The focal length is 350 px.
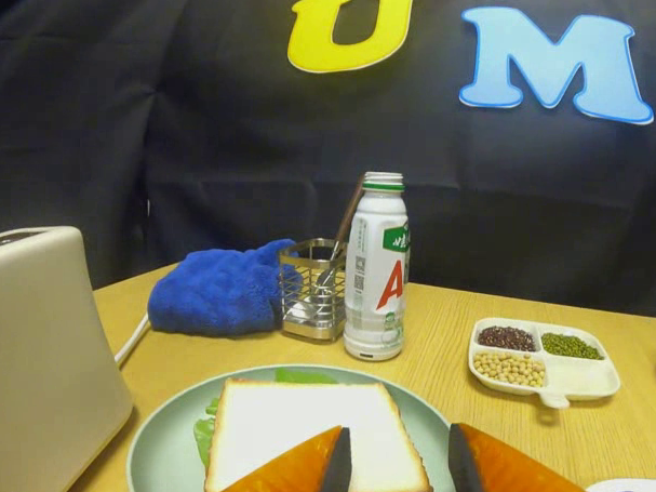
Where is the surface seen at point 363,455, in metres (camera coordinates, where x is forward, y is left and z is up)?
(0.138, -0.012, -0.111)

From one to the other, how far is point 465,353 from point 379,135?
47.5 cm

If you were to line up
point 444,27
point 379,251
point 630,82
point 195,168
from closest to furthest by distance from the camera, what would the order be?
1. point 379,251
2. point 630,82
3. point 444,27
4. point 195,168

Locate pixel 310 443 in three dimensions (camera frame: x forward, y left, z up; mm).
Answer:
(123, 11, -91)

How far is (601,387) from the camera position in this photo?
22.5 centimetres

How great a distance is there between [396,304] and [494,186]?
0.36 m

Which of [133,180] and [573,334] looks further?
[133,180]

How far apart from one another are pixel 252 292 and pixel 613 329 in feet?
1.61

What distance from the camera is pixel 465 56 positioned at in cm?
54.2

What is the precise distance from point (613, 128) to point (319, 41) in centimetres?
62.3

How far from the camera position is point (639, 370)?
25.2cm

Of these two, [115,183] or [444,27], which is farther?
[115,183]

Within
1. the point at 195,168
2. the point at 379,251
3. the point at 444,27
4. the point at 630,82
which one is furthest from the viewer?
the point at 195,168

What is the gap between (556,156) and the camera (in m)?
0.49

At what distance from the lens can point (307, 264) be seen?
36.6 centimetres

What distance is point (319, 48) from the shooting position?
26.24 inches

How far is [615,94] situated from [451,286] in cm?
52.7

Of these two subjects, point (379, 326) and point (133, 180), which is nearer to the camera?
point (379, 326)

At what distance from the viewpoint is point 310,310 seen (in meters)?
0.39

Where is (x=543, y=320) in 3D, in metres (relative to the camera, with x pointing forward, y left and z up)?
(0.416, -0.296, -0.114)

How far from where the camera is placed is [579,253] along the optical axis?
49.5cm

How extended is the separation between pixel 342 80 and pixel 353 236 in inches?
19.71

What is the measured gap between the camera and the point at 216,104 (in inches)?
31.76
